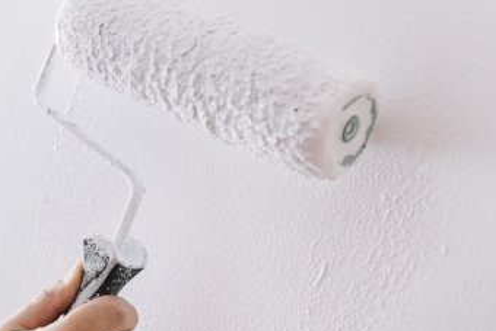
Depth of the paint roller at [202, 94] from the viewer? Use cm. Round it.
103
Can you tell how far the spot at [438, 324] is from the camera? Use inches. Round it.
41
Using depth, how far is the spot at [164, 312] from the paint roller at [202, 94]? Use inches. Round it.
9
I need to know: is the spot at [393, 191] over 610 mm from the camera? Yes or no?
yes
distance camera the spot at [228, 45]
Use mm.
1024
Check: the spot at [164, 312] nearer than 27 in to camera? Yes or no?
no
